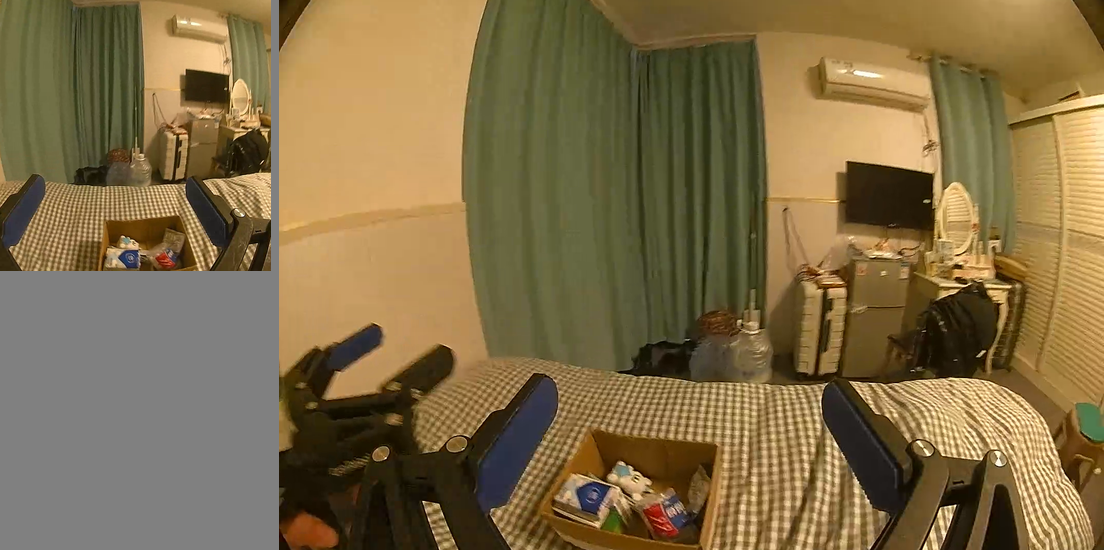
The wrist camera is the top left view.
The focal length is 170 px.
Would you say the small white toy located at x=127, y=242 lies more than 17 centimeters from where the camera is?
Yes
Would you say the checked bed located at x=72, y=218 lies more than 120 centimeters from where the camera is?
No
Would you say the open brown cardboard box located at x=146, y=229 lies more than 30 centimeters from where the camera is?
Yes
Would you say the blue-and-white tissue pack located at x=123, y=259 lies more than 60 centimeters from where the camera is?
No
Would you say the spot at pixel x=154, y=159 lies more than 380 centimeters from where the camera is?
No
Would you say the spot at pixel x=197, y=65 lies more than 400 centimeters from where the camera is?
No
